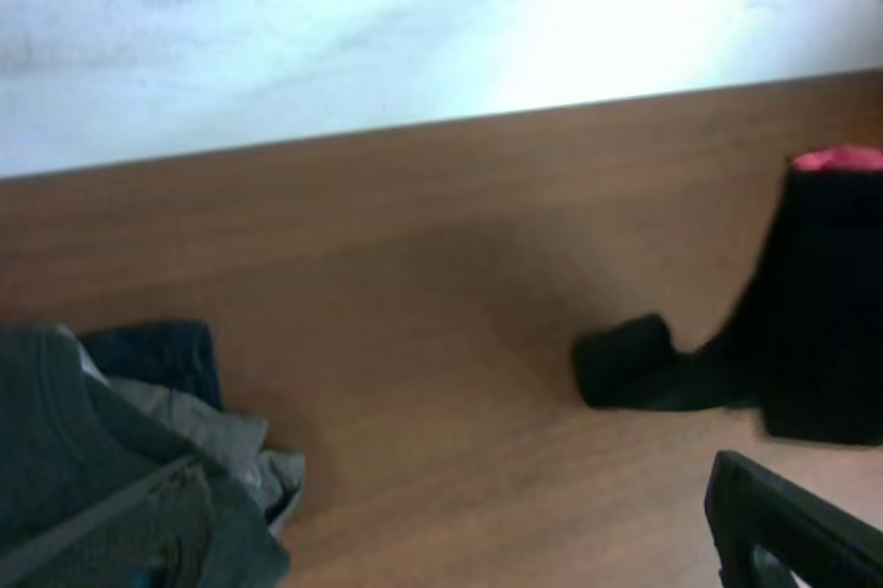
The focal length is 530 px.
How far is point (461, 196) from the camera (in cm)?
59.2
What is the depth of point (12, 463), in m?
0.309
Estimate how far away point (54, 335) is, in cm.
36.9
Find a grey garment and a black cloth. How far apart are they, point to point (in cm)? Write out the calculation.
Grey garment: at (226, 433), depth ≈ 40.1 cm
Black cloth: at (154, 351), depth ≈ 44.2 cm
Offset across the image ≈ 9.8 cm
Depth offset = 44.2 - 40.1 = 4.1 cm
Total distance = sqrt(offset across the image^2 + depth offset^2) = sqrt(9.8^2 + 4.1^2) = 10.6 cm
